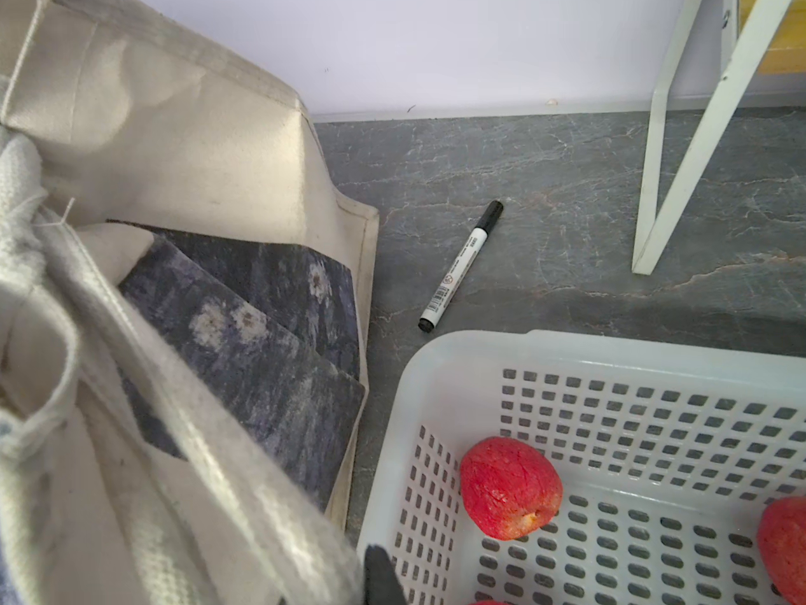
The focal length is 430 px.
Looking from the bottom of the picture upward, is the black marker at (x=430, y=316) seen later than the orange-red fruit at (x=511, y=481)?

Yes

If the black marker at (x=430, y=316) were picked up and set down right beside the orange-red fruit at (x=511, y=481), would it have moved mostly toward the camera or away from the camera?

Toward the camera

